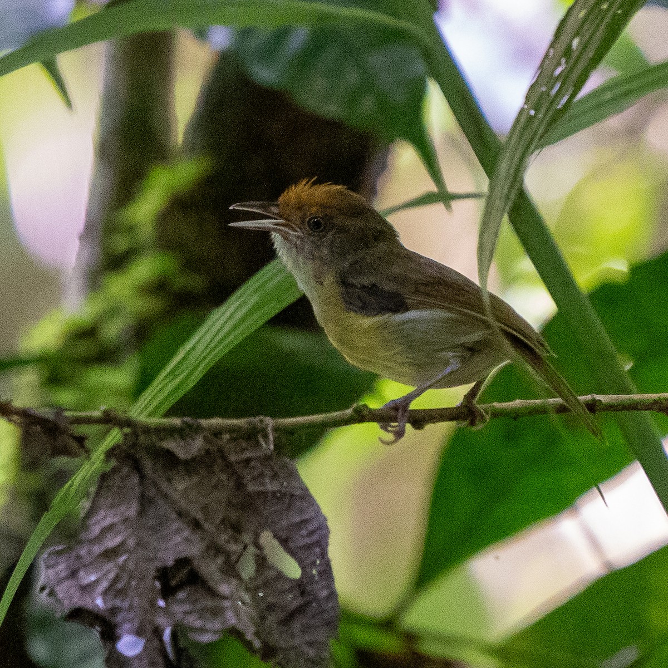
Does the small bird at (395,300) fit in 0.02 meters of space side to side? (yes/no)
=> No
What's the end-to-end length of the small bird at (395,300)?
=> 0.128 meters.
